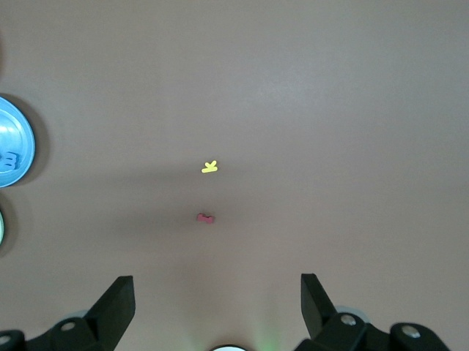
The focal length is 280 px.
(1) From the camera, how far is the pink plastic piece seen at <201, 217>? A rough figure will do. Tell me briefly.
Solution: 62 cm or so.
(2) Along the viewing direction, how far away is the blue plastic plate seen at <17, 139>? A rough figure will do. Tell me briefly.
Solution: Looks like 59 cm.
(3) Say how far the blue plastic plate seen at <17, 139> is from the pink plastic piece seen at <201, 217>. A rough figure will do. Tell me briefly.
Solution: About 42 cm, straight-line.
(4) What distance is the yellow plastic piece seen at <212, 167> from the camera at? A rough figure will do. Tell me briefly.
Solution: About 60 cm from the camera.
